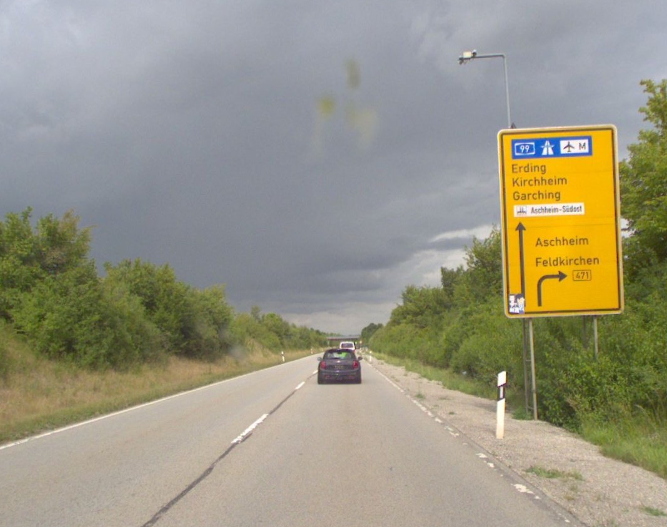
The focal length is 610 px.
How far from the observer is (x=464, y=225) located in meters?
12.7

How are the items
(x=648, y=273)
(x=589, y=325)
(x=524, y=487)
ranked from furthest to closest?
(x=648, y=273), (x=589, y=325), (x=524, y=487)

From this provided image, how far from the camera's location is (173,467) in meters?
7.36

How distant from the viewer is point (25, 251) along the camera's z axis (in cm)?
2396

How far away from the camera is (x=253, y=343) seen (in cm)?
7194

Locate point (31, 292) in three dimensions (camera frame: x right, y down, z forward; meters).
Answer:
(-11.89, 1.20, 23.94)

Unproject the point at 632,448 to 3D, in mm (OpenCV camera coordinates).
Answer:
(4425, 2718, 8663)

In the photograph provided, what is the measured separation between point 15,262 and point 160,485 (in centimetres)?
2025

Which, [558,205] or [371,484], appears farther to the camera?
[558,205]

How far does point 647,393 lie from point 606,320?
15.1ft

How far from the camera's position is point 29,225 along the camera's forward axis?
79.8ft

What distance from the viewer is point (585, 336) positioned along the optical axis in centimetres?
1462

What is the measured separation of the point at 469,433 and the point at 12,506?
691 cm

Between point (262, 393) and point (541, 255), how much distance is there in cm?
1004

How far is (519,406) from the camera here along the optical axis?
48.1 feet

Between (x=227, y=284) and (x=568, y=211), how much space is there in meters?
48.0

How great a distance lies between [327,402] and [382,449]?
7.33 meters

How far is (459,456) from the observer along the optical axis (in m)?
7.80

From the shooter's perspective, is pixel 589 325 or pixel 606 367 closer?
pixel 606 367

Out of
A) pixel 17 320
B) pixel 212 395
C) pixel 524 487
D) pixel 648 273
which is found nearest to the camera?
pixel 524 487

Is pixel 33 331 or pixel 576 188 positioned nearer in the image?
pixel 576 188

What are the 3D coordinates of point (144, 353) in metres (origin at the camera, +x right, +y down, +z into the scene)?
(-9.48, 4.53, 30.08)

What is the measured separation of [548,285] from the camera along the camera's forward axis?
12.4m
